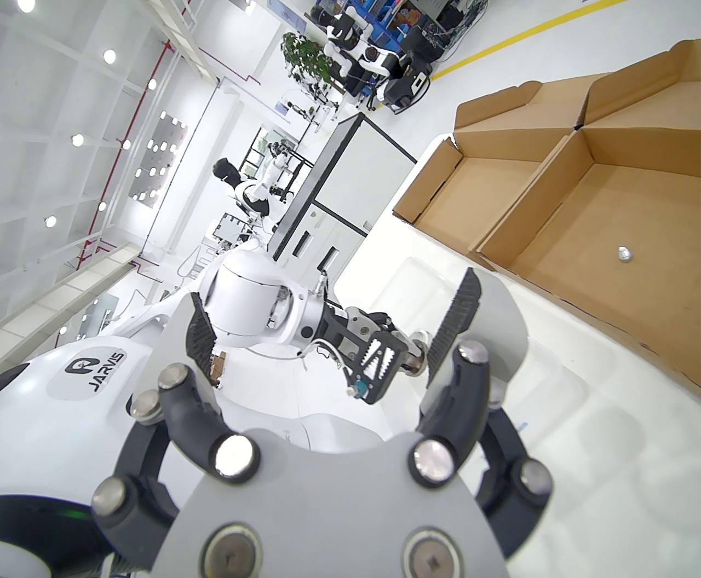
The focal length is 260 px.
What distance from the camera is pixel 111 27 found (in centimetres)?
298.0

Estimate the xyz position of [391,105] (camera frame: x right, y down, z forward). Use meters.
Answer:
(0.628, -1.971, 2.823)

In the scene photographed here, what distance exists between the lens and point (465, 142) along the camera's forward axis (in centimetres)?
57.4

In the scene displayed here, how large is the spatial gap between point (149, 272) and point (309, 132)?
4308 mm

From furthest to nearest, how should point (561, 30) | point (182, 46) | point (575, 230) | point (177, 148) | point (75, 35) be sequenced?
point (177, 148) > point (182, 46) > point (75, 35) > point (561, 30) > point (575, 230)

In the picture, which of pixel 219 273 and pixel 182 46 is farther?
pixel 182 46

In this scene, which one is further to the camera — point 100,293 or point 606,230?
point 100,293

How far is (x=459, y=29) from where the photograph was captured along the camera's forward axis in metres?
2.829

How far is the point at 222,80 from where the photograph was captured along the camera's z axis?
13.599 feet

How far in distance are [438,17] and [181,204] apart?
194.35 inches

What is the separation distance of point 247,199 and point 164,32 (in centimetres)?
400.3

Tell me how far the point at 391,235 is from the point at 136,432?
0.731 metres

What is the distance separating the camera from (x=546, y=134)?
0.376m

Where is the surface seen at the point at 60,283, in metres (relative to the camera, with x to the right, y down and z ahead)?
(-4.641, 0.010, 4.280)

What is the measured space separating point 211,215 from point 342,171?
4.765 m

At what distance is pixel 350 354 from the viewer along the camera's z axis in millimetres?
281

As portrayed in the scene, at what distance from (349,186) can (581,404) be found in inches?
36.24

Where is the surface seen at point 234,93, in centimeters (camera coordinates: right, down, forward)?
(-160.2, -300.8, 405.8)

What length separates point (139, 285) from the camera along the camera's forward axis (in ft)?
17.298

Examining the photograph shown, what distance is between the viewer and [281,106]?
4.156m

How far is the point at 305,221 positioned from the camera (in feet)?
3.217

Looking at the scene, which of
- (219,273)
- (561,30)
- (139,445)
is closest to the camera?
(139,445)

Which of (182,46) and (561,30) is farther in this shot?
(182,46)
